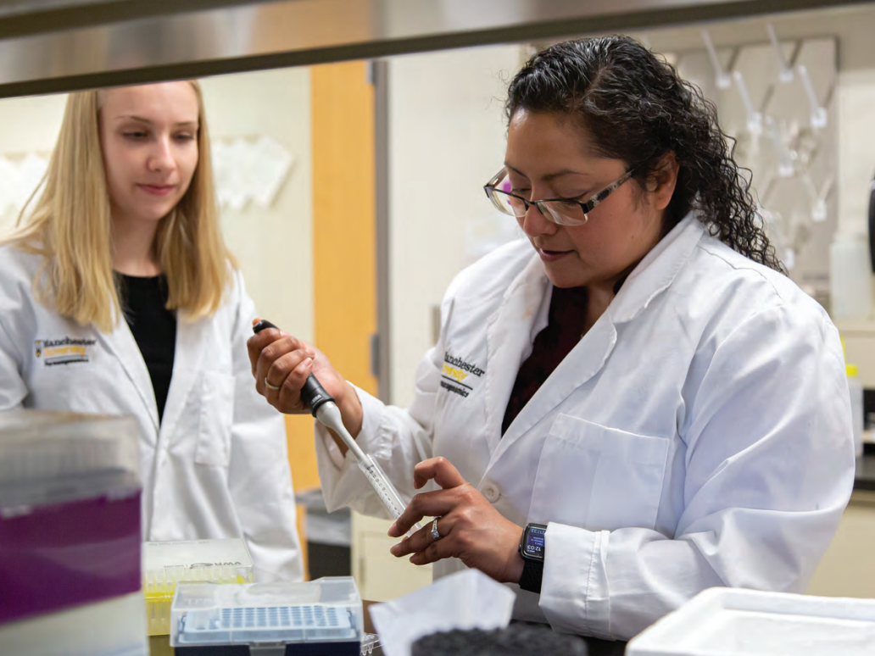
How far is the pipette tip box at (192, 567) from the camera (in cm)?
117.2
